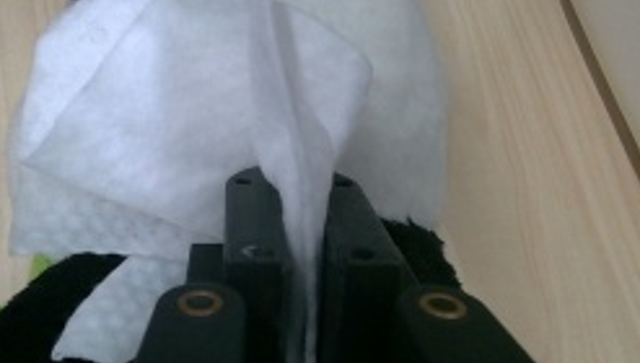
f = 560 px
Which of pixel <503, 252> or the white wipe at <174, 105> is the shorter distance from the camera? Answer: The white wipe at <174, 105>
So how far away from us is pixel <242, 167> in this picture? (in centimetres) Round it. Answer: 11 cm
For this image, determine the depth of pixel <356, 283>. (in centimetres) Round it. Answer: 8 cm
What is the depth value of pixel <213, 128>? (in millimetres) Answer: 104 mm
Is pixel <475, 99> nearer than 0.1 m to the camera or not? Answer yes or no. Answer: No
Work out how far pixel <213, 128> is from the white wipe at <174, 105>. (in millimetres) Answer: 9 mm
